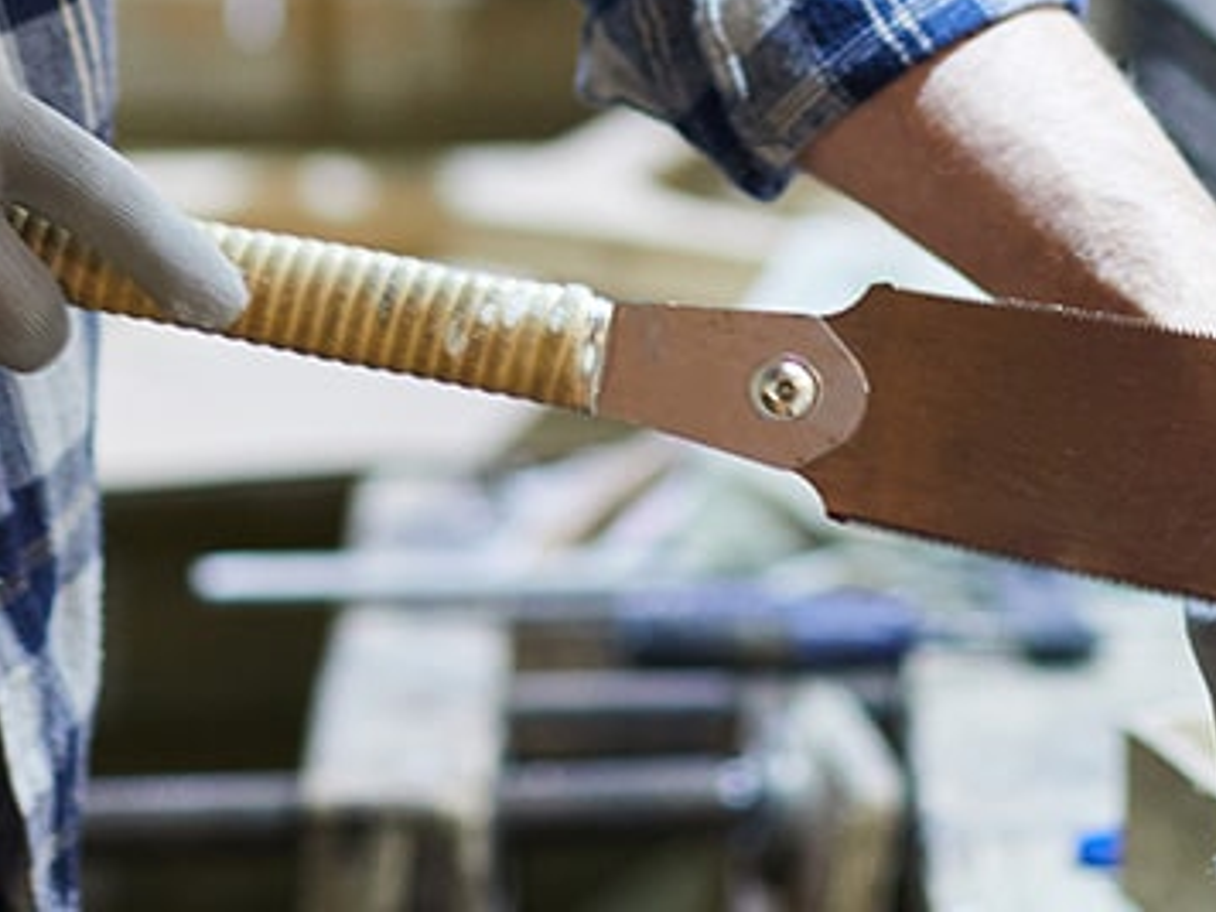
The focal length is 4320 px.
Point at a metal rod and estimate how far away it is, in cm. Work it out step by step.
Pixel: (514, 797)
Opposite edges: (83, 811), (766, 790)
Size in pixels = sqrt((766 - 83)^2 + (811 - 790)^2) = 683 px
Physical size: about 27.9 cm
Depth = focal length * physical size / size in pixels = 4320 * 27.9 / 683 = 176.5 cm
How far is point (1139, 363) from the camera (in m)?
1.063
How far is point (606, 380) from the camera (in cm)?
109.6
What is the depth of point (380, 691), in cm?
176.1
